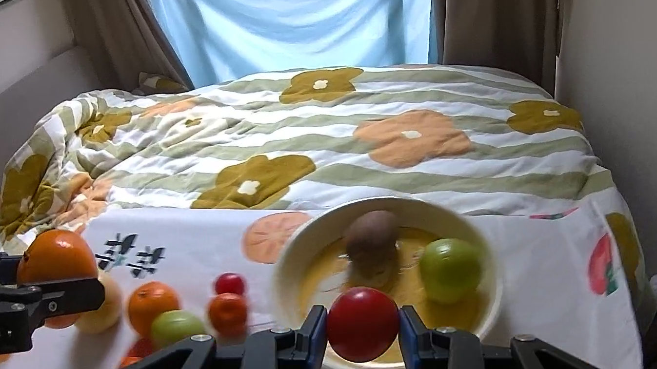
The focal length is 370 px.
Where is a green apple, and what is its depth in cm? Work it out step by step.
Pixel: (450, 270)
Edge pixels: (418, 265), (483, 276)
Size in the image = √((483 - 418)² + (276 - 265)²) = 66 px
Actual size ≈ 5.5 cm
Depth = focal length × actual size / size in the image = 370 × 5.5 / 66 = 30.8 cm
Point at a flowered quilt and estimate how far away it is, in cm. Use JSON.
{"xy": [355, 138], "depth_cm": 89.7}
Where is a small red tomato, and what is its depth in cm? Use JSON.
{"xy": [229, 283], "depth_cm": 33.0}
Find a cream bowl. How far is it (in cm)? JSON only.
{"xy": [494, 299], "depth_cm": 27.7}
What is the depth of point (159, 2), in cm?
131.6
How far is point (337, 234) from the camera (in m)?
0.38
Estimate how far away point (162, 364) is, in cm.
7.7
